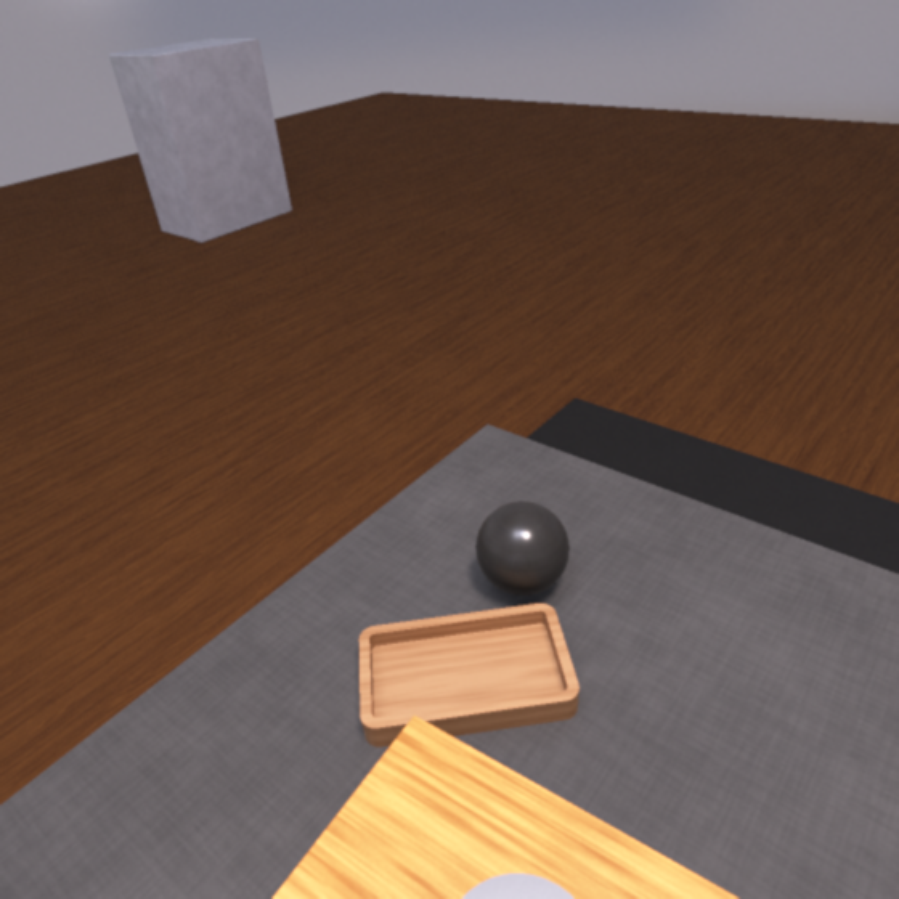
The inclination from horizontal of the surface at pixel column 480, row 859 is 0°.
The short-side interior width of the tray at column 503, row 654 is 4 cm.
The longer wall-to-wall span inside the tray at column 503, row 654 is 8 cm.
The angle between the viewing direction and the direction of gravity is 55°.
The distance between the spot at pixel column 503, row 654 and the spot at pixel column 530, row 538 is 5 cm.
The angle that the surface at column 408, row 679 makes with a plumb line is 90°.
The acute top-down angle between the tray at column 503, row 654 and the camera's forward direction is 86°.
